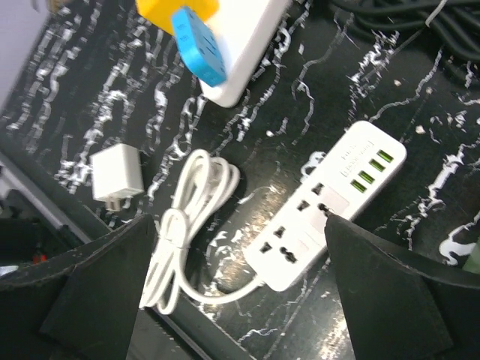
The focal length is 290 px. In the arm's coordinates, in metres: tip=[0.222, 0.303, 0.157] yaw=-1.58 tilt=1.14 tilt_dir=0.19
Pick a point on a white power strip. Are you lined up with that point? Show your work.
White power strip: at (365, 157)
Going straight down, the gripper lands at: (294, 232)
Offset right in the image ≈ 0.061 m
Offset up in the image ≈ 0.058 m
Image right, in the arm's axes = (cos(yaw), sin(yaw)) = (cos(-1.58), sin(-1.58)) = (-0.009, -1.000)
Image up, in the arm's axes = (-sin(yaw), cos(yaw)) = (1.000, -0.009)
Move = offset right × image right + offset up × image up = 0.061 × (-0.009, -1.000) + 0.058 × (1.000, -0.009) = (0.057, -0.062) m
Goal = tip + move = (0.222, 0.303) + (0.057, -0.062) = (0.279, 0.241) m
Length of the move = √(0.057² + (-0.062)²) = 0.084 m
Lined up (within 0.02 m)? 0.084 ≥ 0.02, so no
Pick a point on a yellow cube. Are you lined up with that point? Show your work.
Yellow cube: at (157, 11)
Going straight down, the gripper lands at: (294, 232)
Offset right in the image ≈ -0.112 m
Offset up in the image ≈ 0.217 m
Image right, in the arm's axes = (cos(yaw), sin(yaw)) = (cos(-1.58), sin(-1.58)) = (-0.009, -1.000)
Image up, in the arm's axes = (-sin(yaw), cos(yaw)) = (1.000, -0.009)
Move = offset right × image right + offset up × image up = -0.112 × (-0.009, -1.000) + 0.217 × (1.000, -0.009) = (0.218, 0.110) m
Goal = tip + move = (0.222, 0.303) + (0.218, 0.110) = (0.440, 0.413) m
Length of the move = √(0.218² + 0.110²) = 0.244 m
Lined up (within 0.02 m)? 0.244 ≥ 0.02, so no
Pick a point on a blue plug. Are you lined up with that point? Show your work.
Blue plug: at (197, 46)
Going straight down, the gripper lands at: (294, 232)
Offset right in the image ≈ -0.059 m
Offset up in the image ≈ 0.154 m
Image right, in the arm's axes = (cos(yaw), sin(yaw)) = (cos(-1.58), sin(-1.58)) = (-0.009, -1.000)
Image up, in the arm's axes = (-sin(yaw), cos(yaw)) = (1.000, -0.009)
Move = offset right × image right + offset up × image up = -0.059 × (-0.009, -1.000) + 0.154 × (1.000, -0.009) = (0.155, 0.058) m
Goal = tip + move = (0.222, 0.303) + (0.155, 0.058) = (0.377, 0.361) m
Length of the move = √(0.155² + 0.058²) = 0.165 m
Lined up (within 0.02 m)? 0.165 ≥ 0.02, so no
